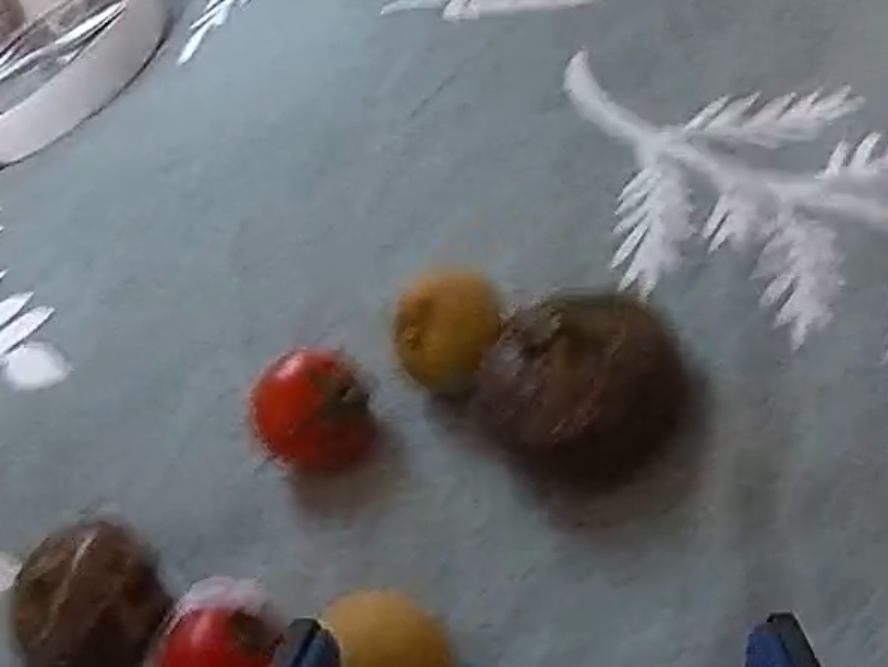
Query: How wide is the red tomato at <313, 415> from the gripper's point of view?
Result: 2.6cm
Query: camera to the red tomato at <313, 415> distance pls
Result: 18.8cm
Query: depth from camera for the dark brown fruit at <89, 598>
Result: 17.2cm
